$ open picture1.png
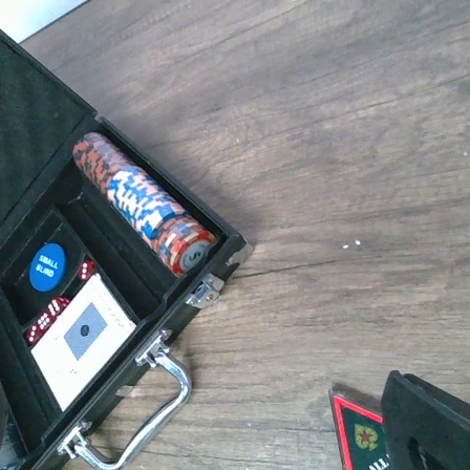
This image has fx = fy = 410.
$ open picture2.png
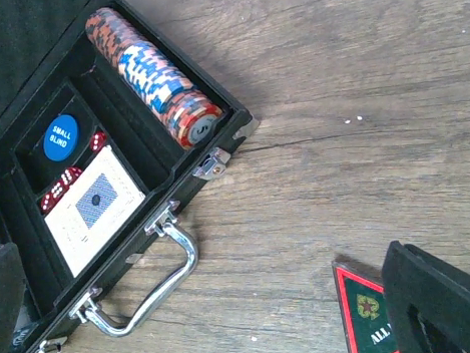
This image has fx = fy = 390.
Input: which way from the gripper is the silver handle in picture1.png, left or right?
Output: left
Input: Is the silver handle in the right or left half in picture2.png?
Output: left
